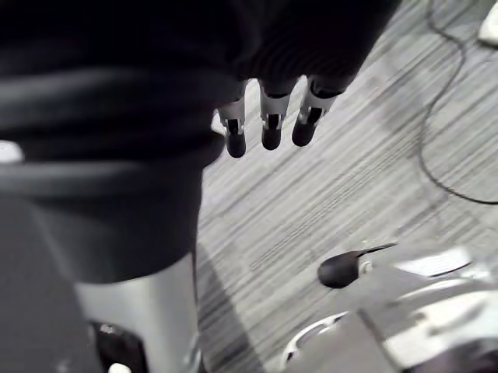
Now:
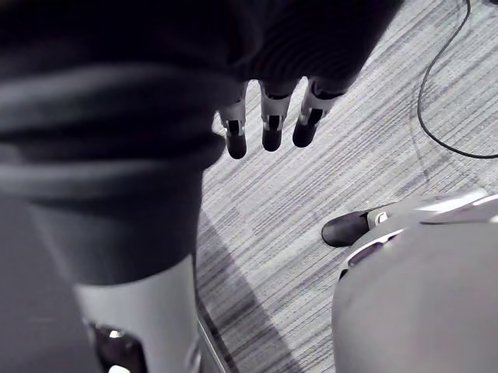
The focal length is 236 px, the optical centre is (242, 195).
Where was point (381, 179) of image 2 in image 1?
[379, 218]
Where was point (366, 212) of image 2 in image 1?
[362, 253]
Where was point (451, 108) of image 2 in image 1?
[447, 150]
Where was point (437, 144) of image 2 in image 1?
[435, 184]
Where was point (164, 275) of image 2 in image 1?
moved
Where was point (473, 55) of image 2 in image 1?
[469, 98]
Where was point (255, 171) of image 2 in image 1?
[255, 205]
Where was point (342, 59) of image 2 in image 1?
on the gripper
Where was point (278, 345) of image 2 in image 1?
out of view
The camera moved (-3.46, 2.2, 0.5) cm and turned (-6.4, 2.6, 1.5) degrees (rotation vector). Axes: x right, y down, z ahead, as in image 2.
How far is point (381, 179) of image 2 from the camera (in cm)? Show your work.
Match in image 1: (379, 218)
Lens distortion: small
Corrected for the turn = (379, 218) rotated by (6.4, -2.6, -1.5) degrees = (365, 188)
Disparity in x = 365 - 381 = -16 px
Pixels from centre = 365 - 242 = 123 px
Depth = (focal length * move right - pixels from centre * move ahead) / disparity = (236 * (-3.46) - 123 * 0.5) / (-16) = (-816.56 - 61.5) / (-16) = -878.06 / (-16) = 54.9 cm
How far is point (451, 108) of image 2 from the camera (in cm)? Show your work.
Match in image 1: (447, 150)
Lens distortion: small
Corrected for the turn = (447, 150) rotated by (6.4, -2.6, -1.5) degrees = (433, 119)
Disparity in x = 433 - 451 = -18 px
Pixels from centre = 433 - 242 = 191 px
Depth = (focal length * move right - pixels from centre * move ahead) / disparity = (236 * (-3.46) - 191 * 0.5) / (-18) = (-816.56 - 95.5) / (-18) = -912.06 / (-18) = 50.7 cm
